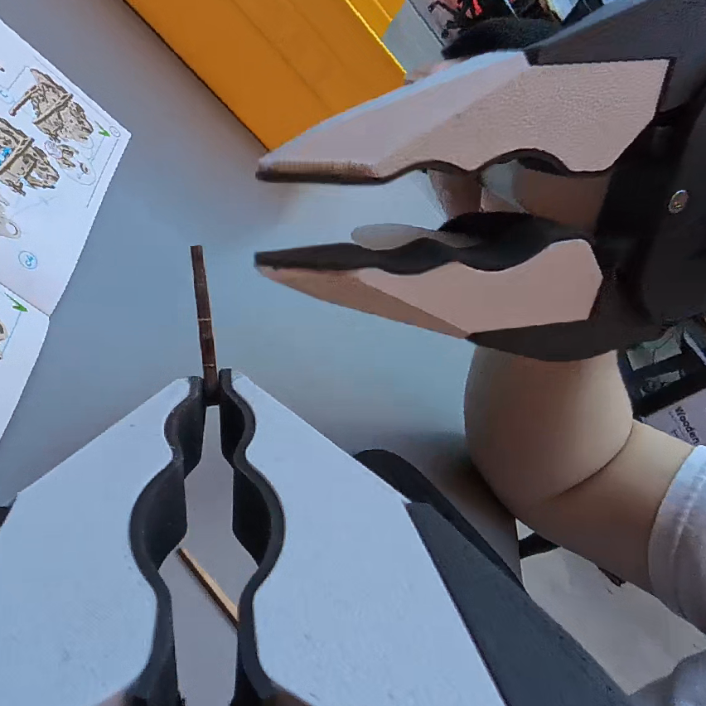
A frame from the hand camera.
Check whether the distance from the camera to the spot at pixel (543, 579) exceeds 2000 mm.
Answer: yep
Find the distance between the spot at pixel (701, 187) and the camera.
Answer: approximately 210 mm
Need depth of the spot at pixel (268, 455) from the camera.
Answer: approximately 104 mm
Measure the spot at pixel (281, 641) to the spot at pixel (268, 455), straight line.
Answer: approximately 37 mm
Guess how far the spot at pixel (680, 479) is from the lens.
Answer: approximately 458 mm
